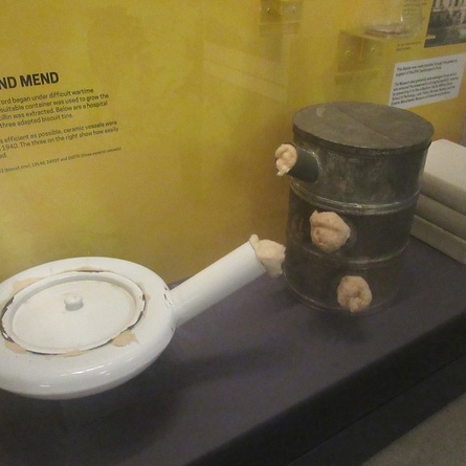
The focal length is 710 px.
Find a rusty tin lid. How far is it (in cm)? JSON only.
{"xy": [363, 129], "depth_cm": 107.0}
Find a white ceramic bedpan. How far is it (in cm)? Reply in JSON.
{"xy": [95, 320], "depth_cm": 93.2}
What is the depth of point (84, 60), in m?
0.991
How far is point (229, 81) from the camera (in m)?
1.130
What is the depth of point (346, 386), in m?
1.063
